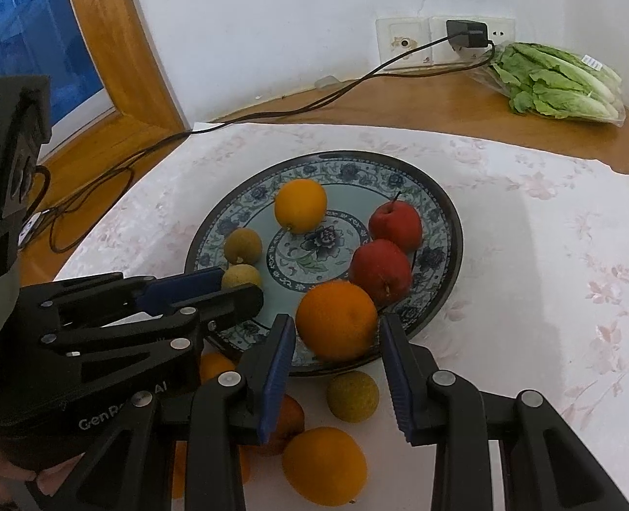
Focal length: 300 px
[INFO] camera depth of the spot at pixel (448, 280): 13.9 cm
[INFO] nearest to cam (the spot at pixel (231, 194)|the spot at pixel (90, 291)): The spot at pixel (90, 291)
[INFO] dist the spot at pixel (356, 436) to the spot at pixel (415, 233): 10.8 cm
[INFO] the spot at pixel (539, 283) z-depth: 13.8 cm
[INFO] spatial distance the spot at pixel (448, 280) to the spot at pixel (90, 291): 18.3 cm
